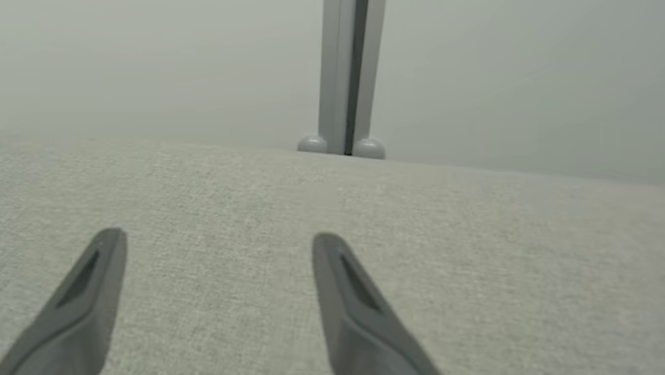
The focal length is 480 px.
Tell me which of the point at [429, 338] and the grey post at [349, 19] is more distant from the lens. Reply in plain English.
The grey post at [349, 19] is the more distant one.
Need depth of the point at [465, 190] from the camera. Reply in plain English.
11.7 inches, roughly.
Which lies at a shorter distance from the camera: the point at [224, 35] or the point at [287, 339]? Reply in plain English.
It's the point at [287, 339].
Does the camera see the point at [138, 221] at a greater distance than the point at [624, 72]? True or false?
False.
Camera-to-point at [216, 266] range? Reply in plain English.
It's roughly 8.3 inches from the lens.
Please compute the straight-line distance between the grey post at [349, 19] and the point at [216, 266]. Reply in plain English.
Around 16.5 inches.
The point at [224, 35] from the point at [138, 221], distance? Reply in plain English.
~15.6 inches
